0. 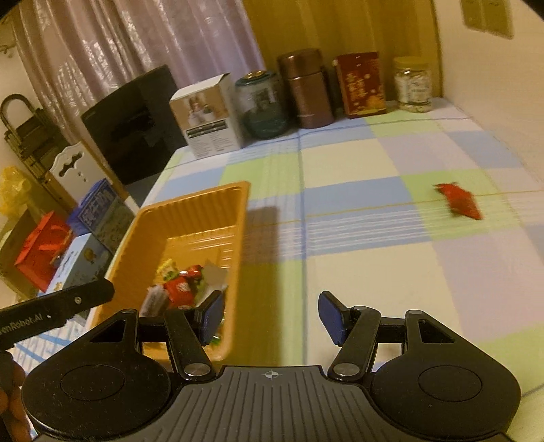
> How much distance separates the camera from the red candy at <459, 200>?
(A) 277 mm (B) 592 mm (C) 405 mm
(A)
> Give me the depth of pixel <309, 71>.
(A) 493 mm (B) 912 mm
(A)
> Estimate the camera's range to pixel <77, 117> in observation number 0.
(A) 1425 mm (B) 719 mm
(A)
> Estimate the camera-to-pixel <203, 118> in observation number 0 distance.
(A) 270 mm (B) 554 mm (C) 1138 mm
(B)
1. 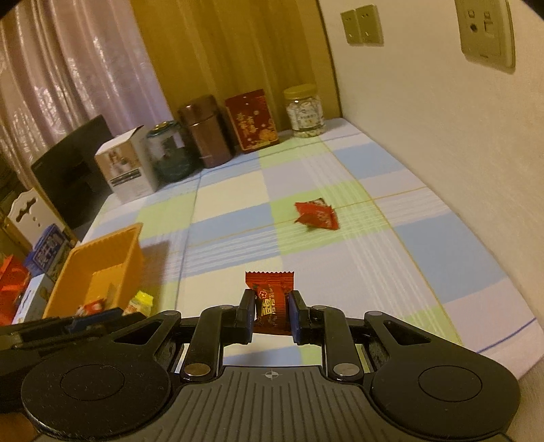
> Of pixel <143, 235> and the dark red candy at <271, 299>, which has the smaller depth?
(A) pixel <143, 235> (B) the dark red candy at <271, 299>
(B)
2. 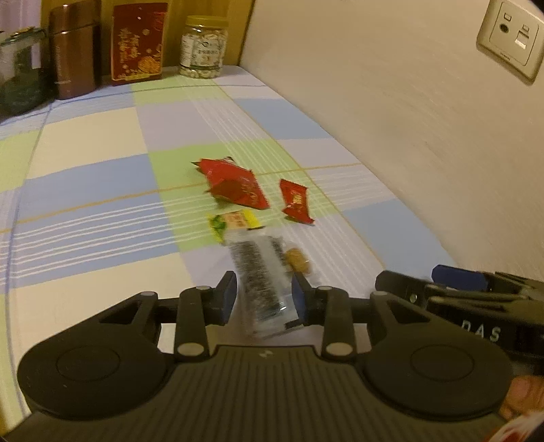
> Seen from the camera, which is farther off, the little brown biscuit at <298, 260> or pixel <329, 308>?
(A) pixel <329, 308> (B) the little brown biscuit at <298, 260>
(B)
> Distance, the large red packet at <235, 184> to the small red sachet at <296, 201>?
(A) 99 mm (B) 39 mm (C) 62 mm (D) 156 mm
(C)
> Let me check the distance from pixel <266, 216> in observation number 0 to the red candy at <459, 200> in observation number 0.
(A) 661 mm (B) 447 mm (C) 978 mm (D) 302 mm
(D)
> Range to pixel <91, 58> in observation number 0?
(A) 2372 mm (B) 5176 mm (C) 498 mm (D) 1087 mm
(D)
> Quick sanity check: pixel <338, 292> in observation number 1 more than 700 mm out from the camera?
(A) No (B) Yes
(A)
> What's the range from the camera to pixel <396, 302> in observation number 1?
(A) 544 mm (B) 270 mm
(B)
